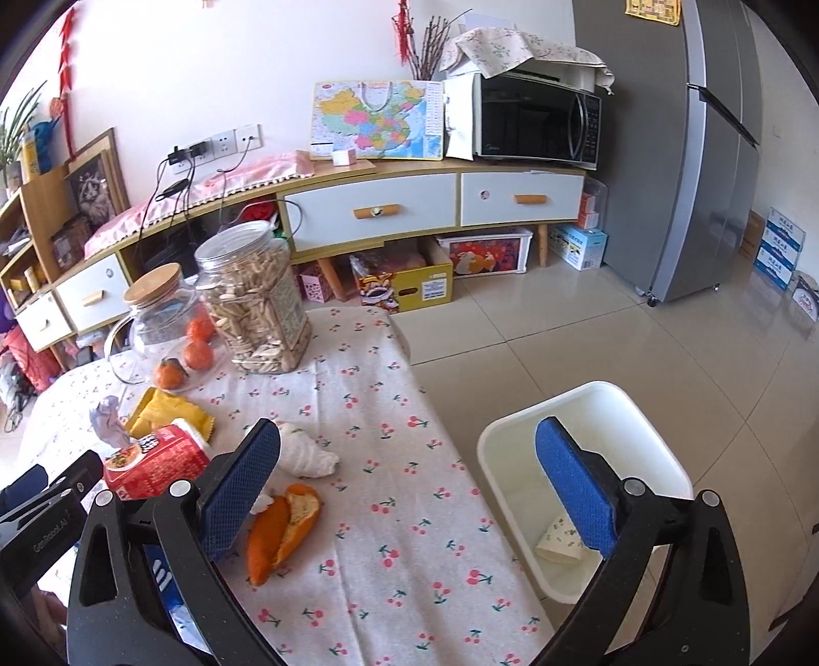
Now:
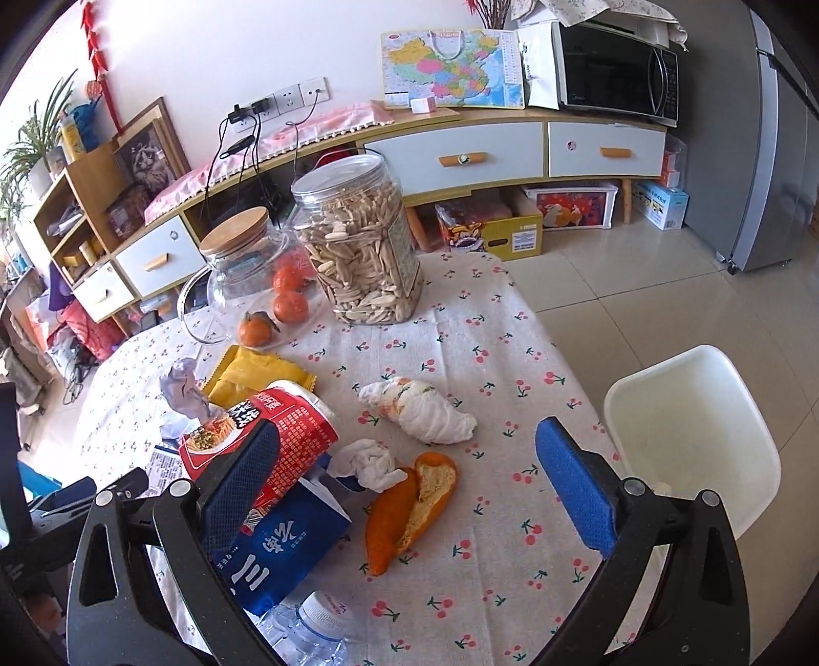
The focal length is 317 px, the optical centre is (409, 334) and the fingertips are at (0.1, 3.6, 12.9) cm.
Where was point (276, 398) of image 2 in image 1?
[172, 432]
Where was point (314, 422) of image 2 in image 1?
[193, 450]
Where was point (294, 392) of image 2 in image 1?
[184, 427]
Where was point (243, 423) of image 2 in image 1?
[146, 449]
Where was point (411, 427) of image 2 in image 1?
[283, 462]
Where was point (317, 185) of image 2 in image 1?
[215, 252]
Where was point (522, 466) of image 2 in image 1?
[380, 498]
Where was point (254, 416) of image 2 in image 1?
[155, 444]
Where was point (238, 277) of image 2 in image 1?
[156, 326]
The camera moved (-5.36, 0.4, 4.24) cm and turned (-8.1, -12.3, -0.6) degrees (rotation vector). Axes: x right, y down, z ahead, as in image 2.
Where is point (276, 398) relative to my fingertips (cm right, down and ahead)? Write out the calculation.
Same point in image 1: (172, 432)
Lens distortion: too large to triangulate
Depth ≈ 17.5 cm
Right of the camera ≈ -8.0 cm
Down from the camera ≈ 3.8 cm
From the fingertips = (right, down, depth) - fingertips = (-8.0, 3.8, 17.5) - (0.1, 3.6, 12.9) = (-8.1, 0.2, 4.6) cm
Is that point where the fingertips would close? no
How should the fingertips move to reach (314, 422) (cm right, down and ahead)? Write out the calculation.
Same point in image 1: (193, 450)
Lens distortion: too large to triangulate
Depth ≈ 15.1 cm
Right of the camera ≈ -4.8 cm
Down from the camera ≈ 4.5 cm
From the fingertips = (right, down, depth) - fingertips = (-4.8, 4.5, 15.1) - (0.1, 3.6, 12.9) = (-4.9, 0.9, 2.2) cm
Is that point where the fingertips would close? no
